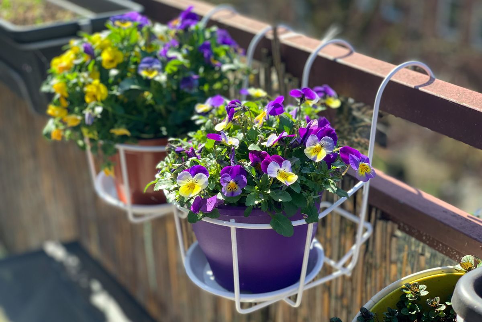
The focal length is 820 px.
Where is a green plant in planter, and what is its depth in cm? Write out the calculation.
Location: (259, 161)
Opposite edges: (159, 169), (367, 157)
Apparent size = sqrt((367 - 159)^2 + (169 - 157)^2) = 208 px
True size: about 20.5 cm
Depth = focal length * true size / apparent size = 820 * 20.5 / 208 = 80.8 cm
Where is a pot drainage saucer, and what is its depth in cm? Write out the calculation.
Location: (213, 287)
Opposite edges: (188, 275), (319, 271)
Apparent size = sqrt((319 - 188)^2 + (275 - 271)^2) = 131 px
True size: about 14.6 cm
Depth = focal length * true size / apparent size = 820 * 14.6 / 131 = 91.4 cm
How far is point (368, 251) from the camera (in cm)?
101.0
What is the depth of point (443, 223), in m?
0.88
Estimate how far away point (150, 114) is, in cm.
103.2
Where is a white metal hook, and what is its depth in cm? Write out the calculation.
Location: (372, 148)
Opposite edges: (347, 268), (401, 64)
Apparent size = sqrt((401 - 347)^2 + (268 - 64)^2) = 211 px
True size: about 22.6 cm
Depth = focal length * true size / apparent size = 820 * 22.6 / 211 = 87.8 cm
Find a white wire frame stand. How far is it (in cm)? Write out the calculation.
Location: (326, 209)
Opposite edges: (235, 306), (432, 72)
Apparent size = sqrt((432 - 235)^2 + (306 - 72)^2) = 306 px
True size: about 33.1 cm
Depth = focal length * true size / apparent size = 820 * 33.1 / 306 = 88.7 cm
